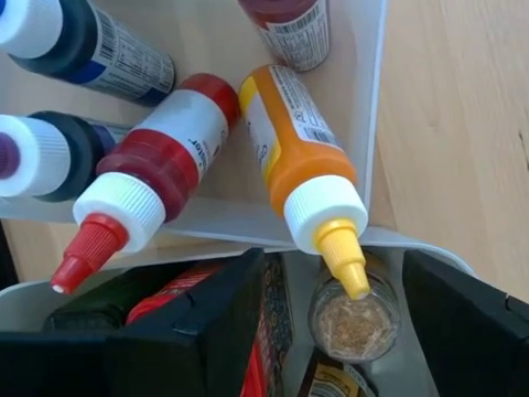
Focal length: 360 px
Moving the red-capped bottle at x=153, y=169 horizontally to reach the small jar: right or left?
=> right
If the red-capped bottle at x=153, y=169 stays put, which way does the orange bottle at x=310, y=176 go to reach it, right or left?
=> left
Picture-wise, is the small jar up or down from the red-capped bottle at x=153, y=169?
=> down
